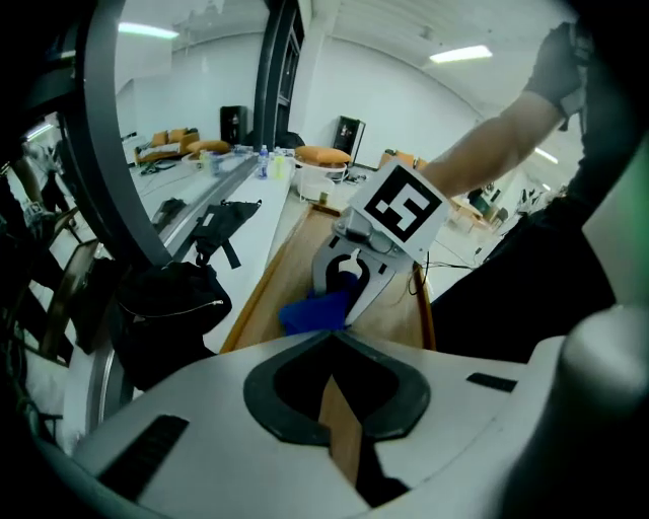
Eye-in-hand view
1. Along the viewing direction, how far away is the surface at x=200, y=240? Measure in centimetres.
52 centimetres
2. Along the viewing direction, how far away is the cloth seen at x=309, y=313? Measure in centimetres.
16 centimetres
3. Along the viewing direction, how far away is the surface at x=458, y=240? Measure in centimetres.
208 centimetres
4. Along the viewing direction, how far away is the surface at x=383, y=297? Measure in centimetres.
26 centimetres
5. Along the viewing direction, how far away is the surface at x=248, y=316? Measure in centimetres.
18 centimetres
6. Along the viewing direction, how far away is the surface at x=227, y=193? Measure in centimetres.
82 centimetres
